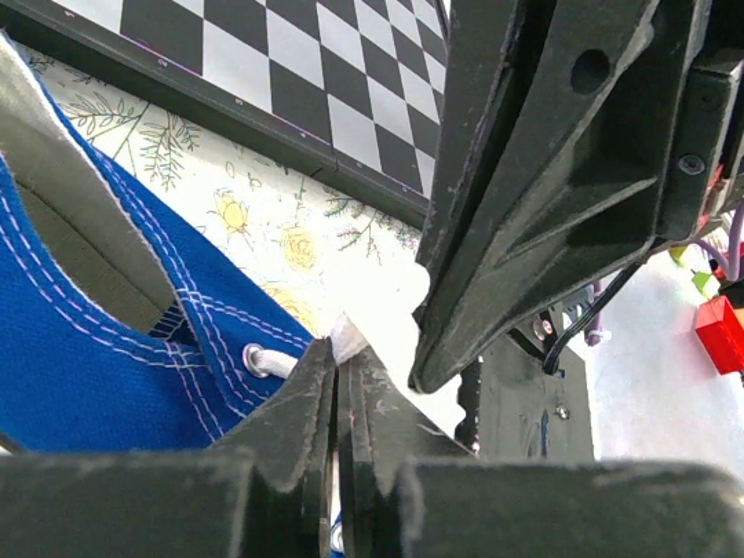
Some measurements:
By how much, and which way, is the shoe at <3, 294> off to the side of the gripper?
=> 6.9 cm to the left
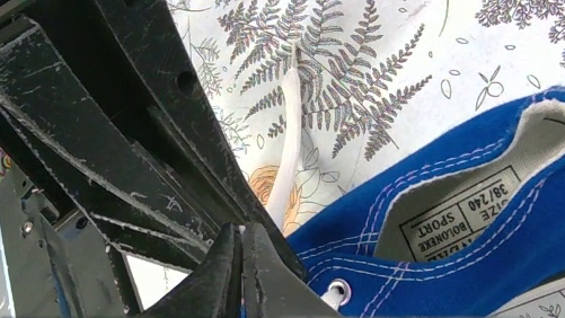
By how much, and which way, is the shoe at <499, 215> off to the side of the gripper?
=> 7.3 cm to the right
